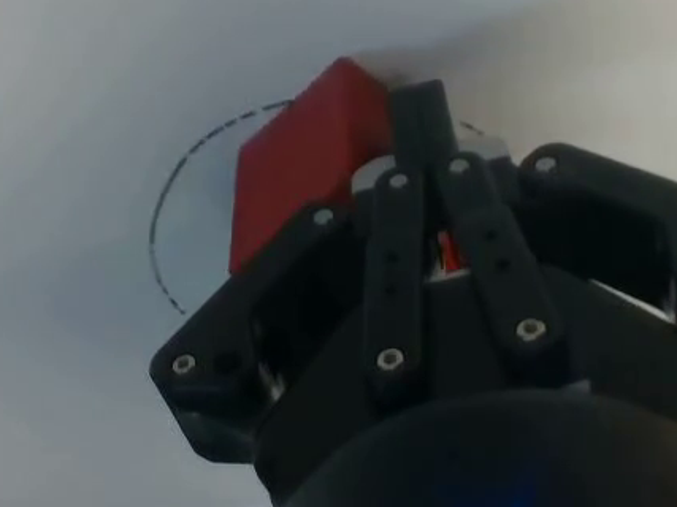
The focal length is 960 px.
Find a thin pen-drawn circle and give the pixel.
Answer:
(162, 221)

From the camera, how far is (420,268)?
0.153 m

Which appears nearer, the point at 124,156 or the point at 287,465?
the point at 287,465

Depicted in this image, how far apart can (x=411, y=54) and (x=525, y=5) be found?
1.28 inches

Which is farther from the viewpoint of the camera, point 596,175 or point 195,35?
point 195,35

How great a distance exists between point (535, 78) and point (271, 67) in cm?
7.4

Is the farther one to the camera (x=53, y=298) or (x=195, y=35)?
(x=53, y=298)

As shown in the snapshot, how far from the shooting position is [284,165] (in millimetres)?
272

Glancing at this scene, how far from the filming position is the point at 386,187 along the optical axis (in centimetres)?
18.0

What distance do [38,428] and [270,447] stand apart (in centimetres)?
31.9

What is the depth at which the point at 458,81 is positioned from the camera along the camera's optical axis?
0.274 meters

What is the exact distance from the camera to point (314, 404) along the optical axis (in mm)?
142

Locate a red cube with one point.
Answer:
[300, 173]

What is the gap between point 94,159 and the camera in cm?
29.6

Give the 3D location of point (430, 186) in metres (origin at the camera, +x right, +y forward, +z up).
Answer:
(0.017, 0.183, 0.013)

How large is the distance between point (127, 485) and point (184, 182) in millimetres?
228

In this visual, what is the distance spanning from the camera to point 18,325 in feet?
1.199

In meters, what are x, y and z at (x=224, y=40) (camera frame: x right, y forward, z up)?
(-0.031, 0.262, 0.058)

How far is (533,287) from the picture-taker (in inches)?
5.50
